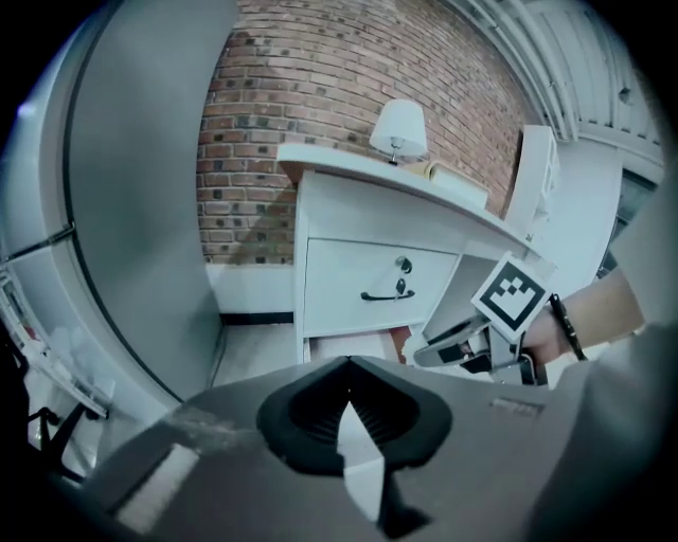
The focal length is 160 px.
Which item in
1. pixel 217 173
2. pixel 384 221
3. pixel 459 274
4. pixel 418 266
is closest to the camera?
pixel 384 221

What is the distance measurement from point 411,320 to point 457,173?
32.0 cm

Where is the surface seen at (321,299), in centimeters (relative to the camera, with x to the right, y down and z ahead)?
(-3.3, 3.9, 24.9)

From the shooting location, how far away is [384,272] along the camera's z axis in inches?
10.04

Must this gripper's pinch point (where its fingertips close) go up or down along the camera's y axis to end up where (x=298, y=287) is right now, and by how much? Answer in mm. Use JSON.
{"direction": "up", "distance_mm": 35}

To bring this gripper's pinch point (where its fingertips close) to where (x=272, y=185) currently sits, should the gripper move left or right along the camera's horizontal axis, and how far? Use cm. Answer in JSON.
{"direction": "left", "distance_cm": 28.4}

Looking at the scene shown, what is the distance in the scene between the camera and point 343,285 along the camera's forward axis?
0.246 m

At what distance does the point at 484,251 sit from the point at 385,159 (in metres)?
0.581

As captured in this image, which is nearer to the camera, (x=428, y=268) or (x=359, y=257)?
(x=359, y=257)

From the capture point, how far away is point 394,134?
402mm

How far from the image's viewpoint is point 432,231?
0.764 ft

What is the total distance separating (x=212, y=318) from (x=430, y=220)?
2.884 feet

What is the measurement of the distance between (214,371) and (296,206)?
78.1 centimetres

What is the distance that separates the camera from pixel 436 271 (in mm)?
298

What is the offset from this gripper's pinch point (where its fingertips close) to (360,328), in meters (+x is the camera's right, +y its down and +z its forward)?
(0.030, 0.058, 0.208)

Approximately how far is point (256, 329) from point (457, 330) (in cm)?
84.9

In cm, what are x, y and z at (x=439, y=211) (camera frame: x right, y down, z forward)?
(14.8, -9.7, 21.3)

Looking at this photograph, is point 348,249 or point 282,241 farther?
point 282,241

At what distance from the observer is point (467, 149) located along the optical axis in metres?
0.678

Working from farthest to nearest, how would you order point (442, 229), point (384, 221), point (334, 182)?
point (442, 229)
point (384, 221)
point (334, 182)

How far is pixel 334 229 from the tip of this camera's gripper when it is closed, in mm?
139

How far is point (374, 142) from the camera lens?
1.595 feet

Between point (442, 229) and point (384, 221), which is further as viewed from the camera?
point (442, 229)

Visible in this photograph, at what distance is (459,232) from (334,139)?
60.5cm

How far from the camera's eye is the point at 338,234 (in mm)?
198

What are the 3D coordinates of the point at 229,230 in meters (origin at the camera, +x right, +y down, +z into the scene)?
(-0.476, -0.189, 0.582)

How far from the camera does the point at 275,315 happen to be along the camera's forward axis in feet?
2.603
